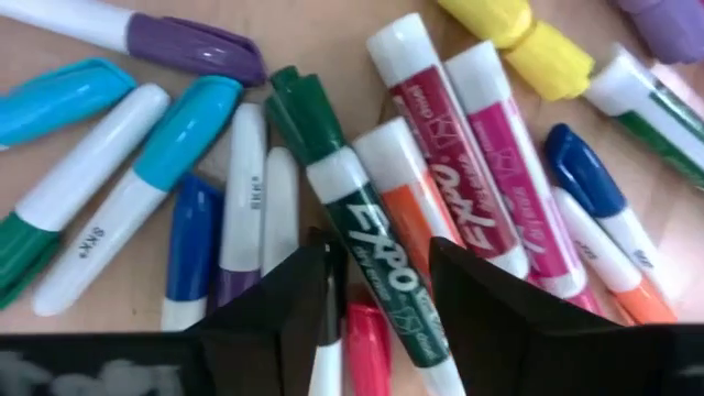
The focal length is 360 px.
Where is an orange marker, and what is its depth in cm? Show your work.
Pixel: (387, 150)
Opposite edges: (387, 211), (436, 186)
Size in the image = √((436 − 387)² + (211 − 186)²) = 55 px
Real size ≈ 1.6 cm
Distance from the camera = focal length × real size ÷ size in the image = 360 × 1.6 ÷ 55 = 10.5 cm
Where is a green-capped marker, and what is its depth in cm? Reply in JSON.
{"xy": [299, 110], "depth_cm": 9.8}
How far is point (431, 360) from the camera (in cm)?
11.0
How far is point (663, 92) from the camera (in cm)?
12.2
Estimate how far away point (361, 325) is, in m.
0.114
